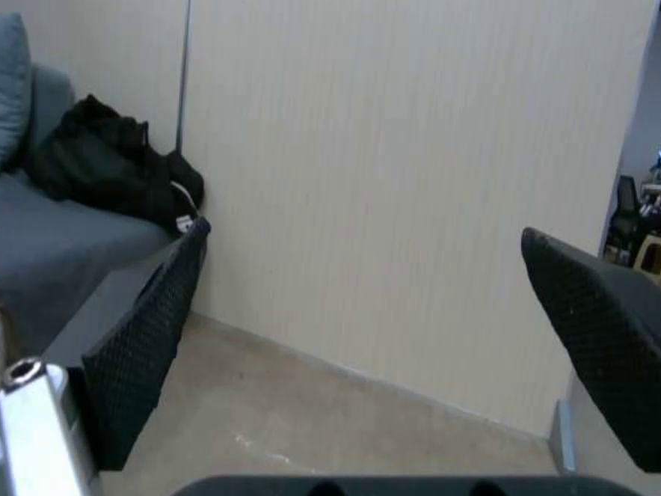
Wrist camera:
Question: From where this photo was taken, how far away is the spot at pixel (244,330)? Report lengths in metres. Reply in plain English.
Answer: The spot at pixel (244,330) sits about 1.266 m away.

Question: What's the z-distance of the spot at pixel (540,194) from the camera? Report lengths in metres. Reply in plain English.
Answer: The camera is 1.004 m from the spot at pixel (540,194).

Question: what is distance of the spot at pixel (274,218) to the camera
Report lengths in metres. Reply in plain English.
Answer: I'd say 1.192 m.

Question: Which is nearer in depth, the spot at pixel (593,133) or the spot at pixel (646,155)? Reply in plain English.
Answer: The spot at pixel (593,133) is in front.

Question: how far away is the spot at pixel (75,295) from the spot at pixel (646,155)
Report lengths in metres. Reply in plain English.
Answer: roughly 4.895 m

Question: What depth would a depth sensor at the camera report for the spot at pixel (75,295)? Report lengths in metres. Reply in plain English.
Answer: Somewhere near 0.760 m.

